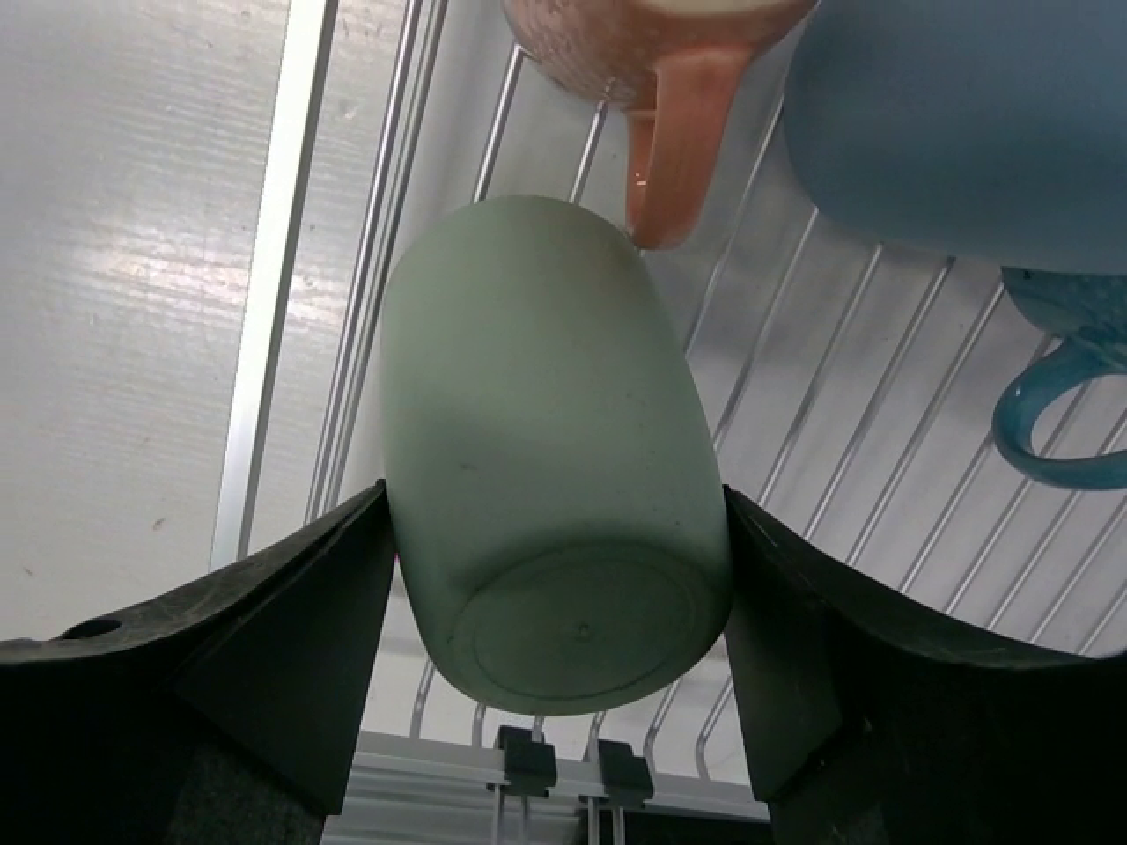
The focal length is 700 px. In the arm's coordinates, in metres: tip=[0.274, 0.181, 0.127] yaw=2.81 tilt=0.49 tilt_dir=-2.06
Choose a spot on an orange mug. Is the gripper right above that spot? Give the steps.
Orange mug: at (666, 60)
Going straight down, the gripper lands at: (552, 504)
Error right in the image ≈ 0.020 m
Error up in the image ≈ 0.085 m
Image right, in the arm's axes = (cos(yaw), sin(yaw)) = (cos(2.81), sin(2.81)) = (-0.946, 0.326)
Image up, in the arm's axes = (-sin(yaw), cos(yaw)) = (-0.326, -0.946)
Move = error right × image right + error up × image up = 0.020 × (-0.946, 0.326) + 0.085 × (-0.326, -0.946) = (-0.047, -0.074) m
Goal = tip + move = (0.274, 0.181) + (-0.047, -0.074) = (0.227, 0.107) m
Distance to move = √((-0.047)² + (-0.074)²) = 0.088 m
Lined up (within 0.02 m)? 0.088 ≥ 0.02, so no
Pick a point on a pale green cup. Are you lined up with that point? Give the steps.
Pale green cup: at (553, 476)
Going straight down, the gripper lands at: (552, 504)
Error right in the image ≈ -0.001 m
Error up in the image ≈ 0.025 m
Image right, in the arm's axes = (cos(yaw), sin(yaw)) = (cos(2.81), sin(2.81)) = (-0.946, 0.326)
Image up, in the arm's axes = (-sin(yaw), cos(yaw)) = (-0.326, -0.946)
Move = error right × image right + error up × image up = -0.001 × (-0.946, 0.326) + 0.025 × (-0.326, -0.946) = (-0.007, -0.024) m
Goal = tip + move = (0.274, 0.181) + (-0.007, -0.024) = (0.267, 0.157) m
Distance to move = √((-0.007)² + (-0.024)²) = 0.025 m
Lined up (within 0.02 m)? 0.025 ≥ 0.02, so no
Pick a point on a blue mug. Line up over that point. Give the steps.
Blue mug: at (1082, 308)
Going straight down, the gripper lands at: (552, 504)
Error right in the image ≈ 0.146 m
Error up in the image ≈ 0.030 m
Image right, in the arm's axes = (cos(yaw), sin(yaw)) = (cos(2.81), sin(2.81)) = (-0.946, 0.326)
Image up, in the arm's axes = (-sin(yaw), cos(yaw)) = (-0.326, -0.946)
Move = error right × image right + error up × image up = 0.146 × (-0.946, 0.326) + 0.030 × (-0.326, -0.946) = (-0.148, 0.019) m
Goal = tip + move = (0.274, 0.181) + (-0.148, 0.019) = (0.126, 0.200) m
Distance to move = √((-0.148)² + 0.019²) = 0.149 m
Already lined up (within 0.02 m)? 0.149 ≥ 0.02, so no
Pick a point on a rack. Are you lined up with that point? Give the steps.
Rack: at (851, 360)
Going straight down, the gripper lands at: (552, 504)
Error right in the image ≈ 0.122 m
Error up in the image ≈ -0.009 m, after correcting for the viewing angle (in raw pixels, the point is above the landing spot)
Image right, in the arm's axes = (cos(yaw), sin(yaw)) = (cos(2.81), sin(2.81)) = (-0.946, 0.326)
Image up, in the arm's axes = (-sin(yaw), cos(yaw)) = (-0.326, -0.946)
Move = error right × image right + error up × image up = 0.122 × (-0.946, 0.326) + (-0.009) × (-0.326, -0.946) = (-0.112, 0.048) m
Goal = tip + move = (0.274, 0.181) + (-0.112, 0.048) = (0.162, 0.229) m
Distance to move = √((-0.112)² + 0.048²) = 0.122 m
Lined up (within 0.02 m)? 0.122 ≥ 0.02, so no
